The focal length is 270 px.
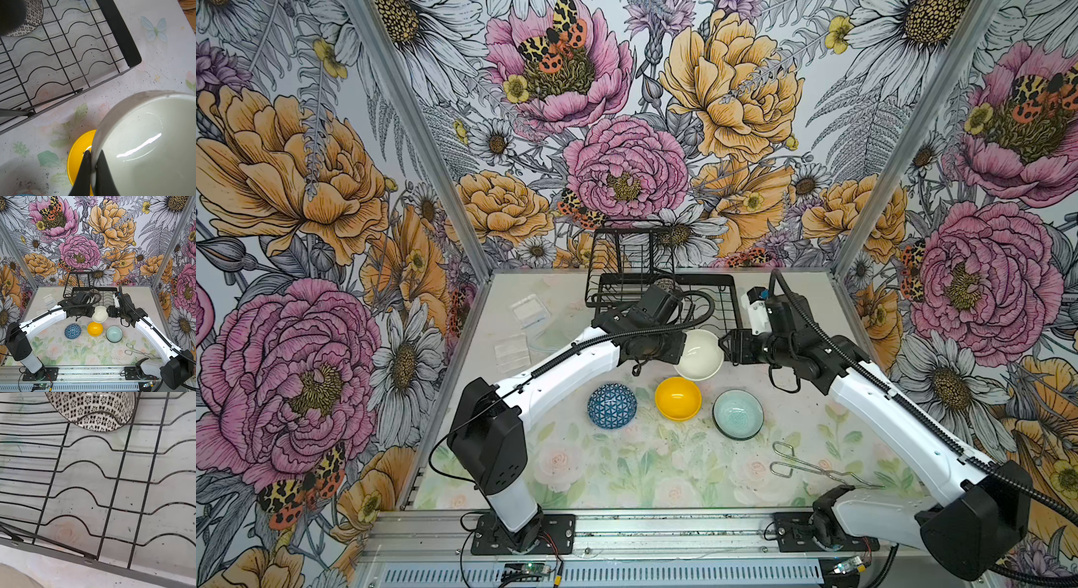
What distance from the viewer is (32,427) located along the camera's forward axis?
0.446m

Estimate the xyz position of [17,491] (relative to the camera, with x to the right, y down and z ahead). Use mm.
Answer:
(-120, 6, 406)

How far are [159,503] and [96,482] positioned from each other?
3.45 inches

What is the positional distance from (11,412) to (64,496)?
0.613ft

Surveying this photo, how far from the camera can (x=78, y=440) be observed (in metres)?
0.399

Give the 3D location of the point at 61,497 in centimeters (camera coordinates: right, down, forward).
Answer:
(-5.0, 1.3, 37.6)

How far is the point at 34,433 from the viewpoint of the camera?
0.439 m

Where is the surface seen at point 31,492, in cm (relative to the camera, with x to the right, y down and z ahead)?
(-9.6, 0.7, 39.6)

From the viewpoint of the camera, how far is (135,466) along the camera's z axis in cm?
35.5

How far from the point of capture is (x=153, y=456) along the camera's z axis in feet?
1.138

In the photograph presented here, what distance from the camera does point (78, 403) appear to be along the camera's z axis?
0.365 m

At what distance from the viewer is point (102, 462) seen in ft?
1.231

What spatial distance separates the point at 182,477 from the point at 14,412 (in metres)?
0.293

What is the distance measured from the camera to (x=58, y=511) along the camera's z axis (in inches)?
14.49

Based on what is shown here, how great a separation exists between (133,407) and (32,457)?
6.40 inches

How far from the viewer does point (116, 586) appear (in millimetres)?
305
